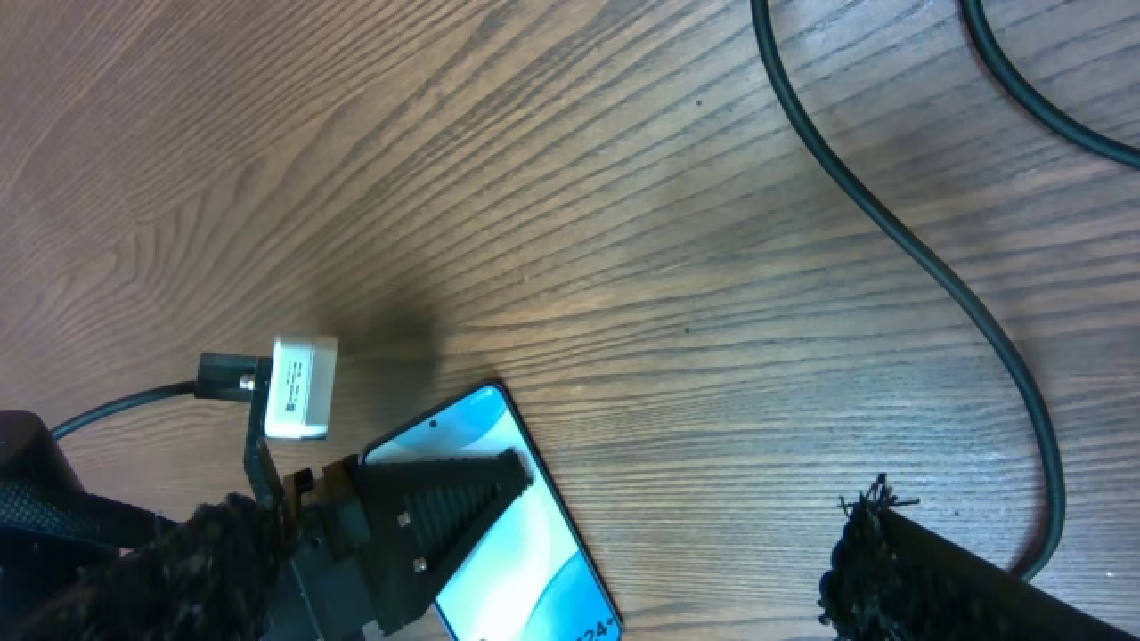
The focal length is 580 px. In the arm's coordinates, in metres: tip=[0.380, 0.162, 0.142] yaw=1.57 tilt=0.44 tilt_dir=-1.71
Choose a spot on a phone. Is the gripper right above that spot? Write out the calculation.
Phone: pixel (524, 593)
Spot straight below the gripper: (733, 281)
Error right in the image ≈ -0.079 m
Error up in the image ≈ -0.166 m
Image right, in the arm's axes = (cos(yaw), sin(yaw)) = (cos(1.57), sin(1.57)) = (0.001, 1.000)
Image up, in the arm's axes = (-sin(yaw), cos(yaw)) = (-1.000, 0.001)
Move = error right × image right + error up × image up = -0.079 × (0.001, 1.000) + (-0.166) × (-1.000, 0.001) = (0.166, -0.079) m
Target = tip + move = (0.380, 0.162) + (0.166, -0.079) = (0.546, 0.083) m
Distance to move = √(0.166² + (-0.079)²) = 0.184 m
Lined up (within 0.02 m)? 0.184 ≥ 0.02, so no
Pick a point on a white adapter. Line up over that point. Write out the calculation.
White adapter: pixel (298, 403)
Spot straight below the gripper: (733, 281)
Error right in the image ≈ -0.142 m
Error up in the image ≈ -0.044 m
Image right, in the arm's axes = (cos(yaw), sin(yaw)) = (cos(1.57), sin(1.57)) = (0.001, 1.000)
Image up, in the arm's axes = (-sin(yaw), cos(yaw)) = (-1.000, 0.001)
Move = error right × image right + error up × image up = -0.142 × (0.001, 1.000) + (-0.044) × (-1.000, 0.001) = (0.044, -0.142) m
Target = tip + move = (0.380, 0.162) + (0.044, -0.142) = (0.424, 0.020) m
Distance to move = √(0.044² + (-0.142)²) = 0.149 m
Already lined up (within 0.02 m)? 0.149 ≥ 0.02, so no
